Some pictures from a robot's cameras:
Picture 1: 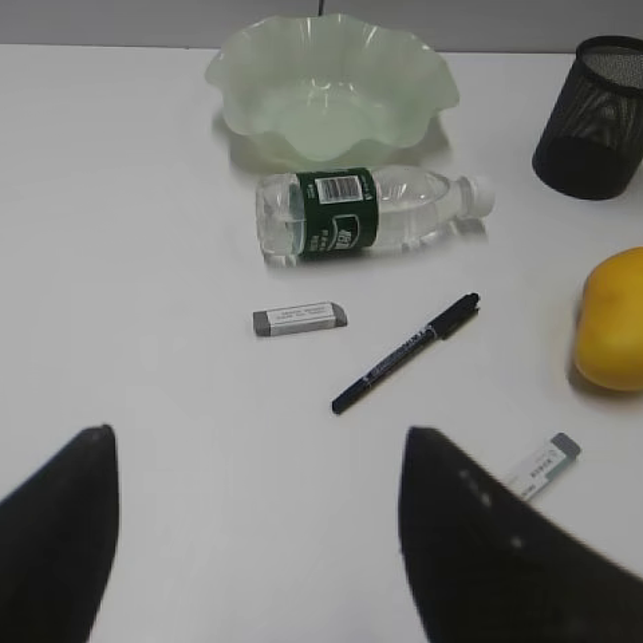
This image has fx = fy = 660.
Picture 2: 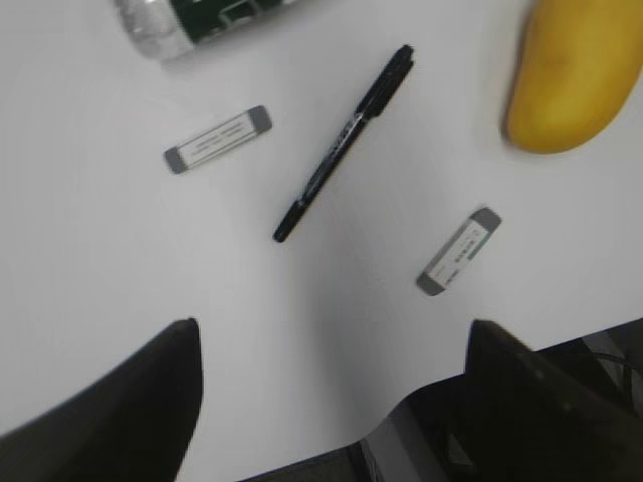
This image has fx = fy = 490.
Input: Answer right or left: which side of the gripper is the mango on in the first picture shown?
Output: Right
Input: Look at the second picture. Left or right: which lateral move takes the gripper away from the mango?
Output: Left
